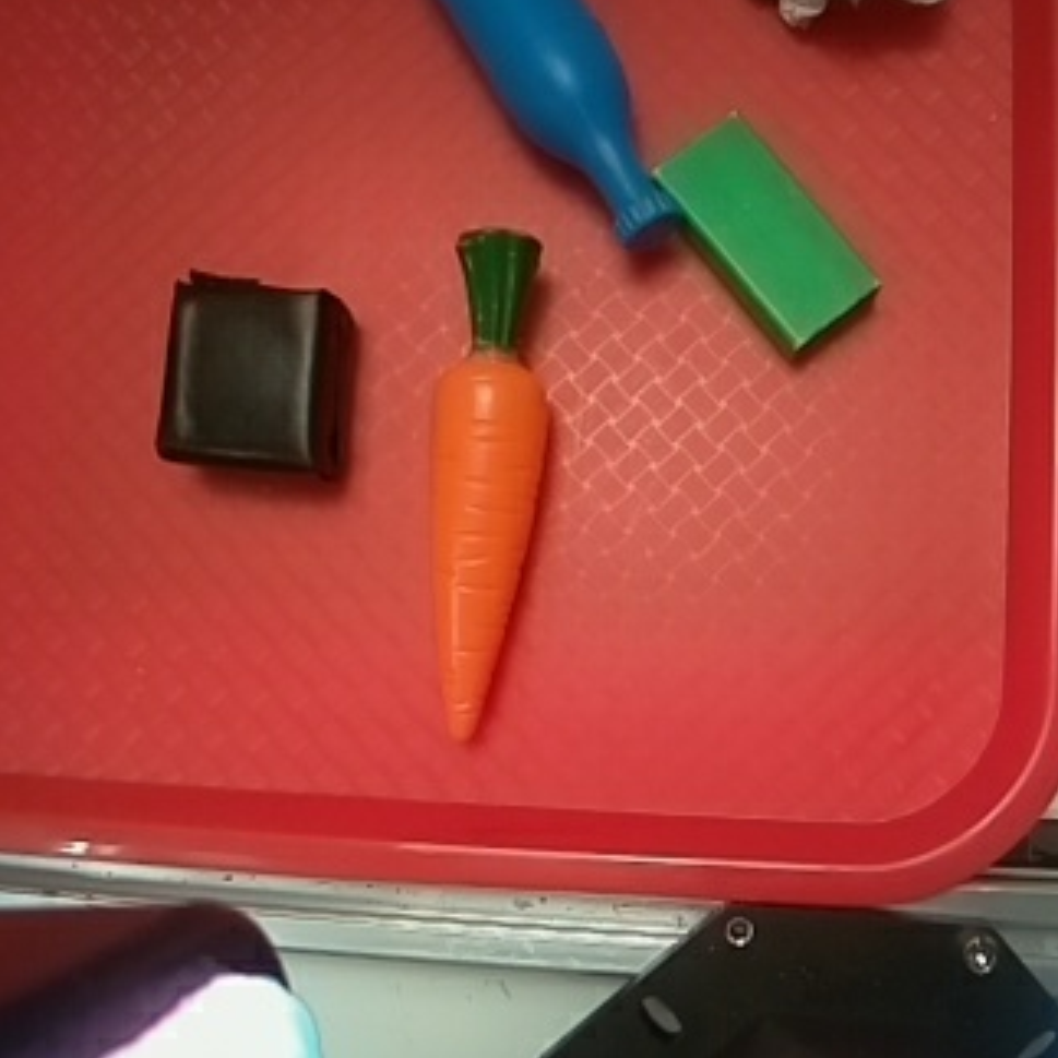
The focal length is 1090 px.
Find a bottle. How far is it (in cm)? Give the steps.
Location: (548, 57)
Endpoints: (495, 92), (601, 28)
Apparent size = √((601 − 495)² + (92 − 28)²) = 124 px
Physical size ≈ 3.3 cm
Distance = focal length × physical size / apparent size = 1090 × 3.3 / 124 = 29.0 cm
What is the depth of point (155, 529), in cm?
29.6
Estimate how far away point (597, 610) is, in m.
0.29
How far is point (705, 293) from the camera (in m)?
0.30
